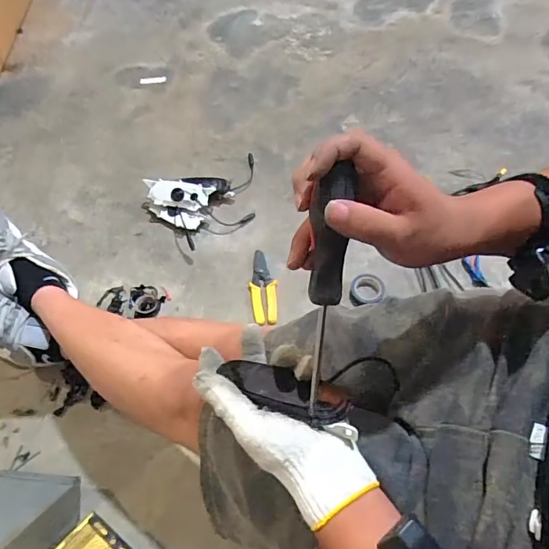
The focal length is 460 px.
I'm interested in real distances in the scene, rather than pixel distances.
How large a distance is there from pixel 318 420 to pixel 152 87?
1077 mm

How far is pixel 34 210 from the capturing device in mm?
1000

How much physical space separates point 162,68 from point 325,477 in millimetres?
1179

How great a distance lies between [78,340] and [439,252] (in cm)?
48.8

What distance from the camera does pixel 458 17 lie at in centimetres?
131.3

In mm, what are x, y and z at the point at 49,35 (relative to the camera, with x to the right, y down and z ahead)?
(-617, -653, 1266)

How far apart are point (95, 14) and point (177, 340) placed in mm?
1052

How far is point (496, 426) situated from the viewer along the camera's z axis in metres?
0.360

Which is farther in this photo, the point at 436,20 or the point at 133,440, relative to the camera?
the point at 436,20

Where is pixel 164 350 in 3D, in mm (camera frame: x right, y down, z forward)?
(-149, 104, 612)

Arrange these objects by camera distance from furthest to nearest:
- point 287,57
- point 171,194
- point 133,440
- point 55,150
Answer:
point 287,57, point 55,150, point 171,194, point 133,440

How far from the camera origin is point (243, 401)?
379 mm

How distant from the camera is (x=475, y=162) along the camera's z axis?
104.0 centimetres

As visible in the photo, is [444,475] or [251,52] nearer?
[444,475]

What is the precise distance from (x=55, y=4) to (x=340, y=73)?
845 mm

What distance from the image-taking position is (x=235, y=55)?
121.4 cm

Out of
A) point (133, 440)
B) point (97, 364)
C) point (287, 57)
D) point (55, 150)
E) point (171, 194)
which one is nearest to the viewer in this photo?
point (97, 364)

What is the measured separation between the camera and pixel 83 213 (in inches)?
39.03

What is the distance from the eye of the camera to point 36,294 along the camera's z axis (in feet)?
2.342

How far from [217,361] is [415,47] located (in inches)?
43.70

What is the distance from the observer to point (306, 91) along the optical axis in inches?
45.35

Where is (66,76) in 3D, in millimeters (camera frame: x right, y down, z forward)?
(-526, -499, 1161)

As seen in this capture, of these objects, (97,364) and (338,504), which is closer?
(338,504)
